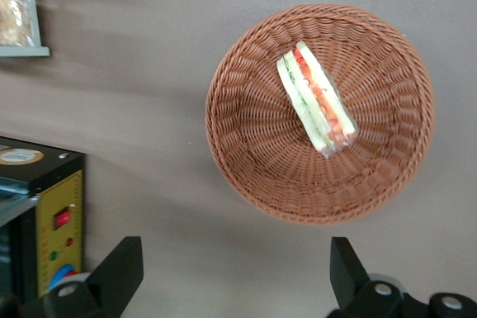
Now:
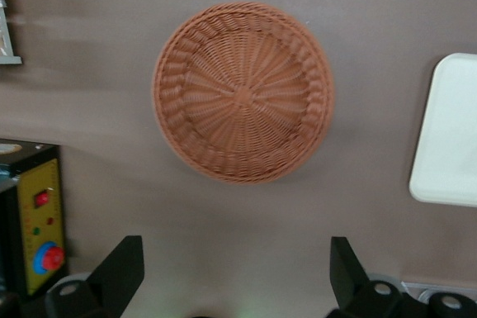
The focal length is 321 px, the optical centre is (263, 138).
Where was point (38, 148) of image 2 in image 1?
[62, 158]
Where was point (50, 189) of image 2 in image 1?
[72, 206]
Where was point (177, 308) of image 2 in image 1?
out of view
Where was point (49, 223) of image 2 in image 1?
[67, 244]
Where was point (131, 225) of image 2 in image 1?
[161, 251]
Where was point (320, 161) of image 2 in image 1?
[393, 201]
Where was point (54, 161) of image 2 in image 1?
[79, 173]
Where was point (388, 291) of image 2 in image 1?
on the gripper
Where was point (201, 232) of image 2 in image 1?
[241, 266]
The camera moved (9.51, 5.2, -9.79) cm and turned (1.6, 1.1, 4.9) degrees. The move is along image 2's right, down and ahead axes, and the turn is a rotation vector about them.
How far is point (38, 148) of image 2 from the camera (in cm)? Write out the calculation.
Match in image 1: (62, 158)
Lens distortion: small
Without the rotation = (62, 158) rotated by (-1.6, -1.1, -4.9) degrees = (56, 185)
Parallax in y = 185 − 148 = 37 px
Pixels from centre = 185 − 138 = 47 px
Depth = (focal length × move down − pixels from centre × move ahead) ÷ parallax = (321 × 5.2 − 47 × (-9.79)) ÷ 37 = (1669.2 − (-460.13)) ÷ 37 = 2129.33 ÷ 37 = 57.5 cm
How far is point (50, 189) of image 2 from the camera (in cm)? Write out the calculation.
Match in image 1: (72, 206)
Lens distortion: small
Without the rotation = (72, 206) rotated by (-1.6, -1.1, -4.9) degrees = (69, 233)
Parallax in y = 233 − 189 = 44 px
Pixels from centre = 233 − 138 = 95 px
Depth = (focal length × move down − pixels from centre × move ahead) ÷ parallax = (321 × 5.2 − 95 × (-9.79)) ÷ 44 = (1669.2 − (-930.05)) ÷ 44 = 2599.25 ÷ 44 = 59.1 cm
